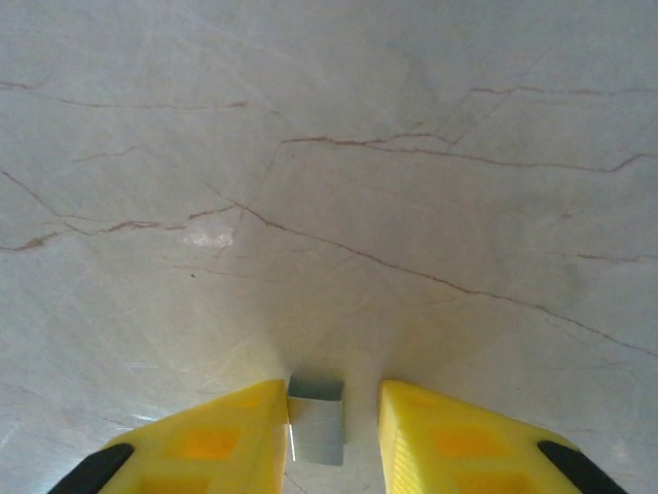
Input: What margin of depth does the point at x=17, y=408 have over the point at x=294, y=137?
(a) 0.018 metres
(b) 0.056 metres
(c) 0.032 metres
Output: b
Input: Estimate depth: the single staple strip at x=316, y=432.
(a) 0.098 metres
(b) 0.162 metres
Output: a
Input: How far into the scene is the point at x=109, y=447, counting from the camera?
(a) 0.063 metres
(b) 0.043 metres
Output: a
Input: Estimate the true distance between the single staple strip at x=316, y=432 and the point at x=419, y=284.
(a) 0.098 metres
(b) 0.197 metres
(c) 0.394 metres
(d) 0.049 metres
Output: d
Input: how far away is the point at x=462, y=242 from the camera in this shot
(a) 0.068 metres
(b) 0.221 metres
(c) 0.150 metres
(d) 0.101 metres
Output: a
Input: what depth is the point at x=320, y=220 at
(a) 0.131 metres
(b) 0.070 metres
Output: b
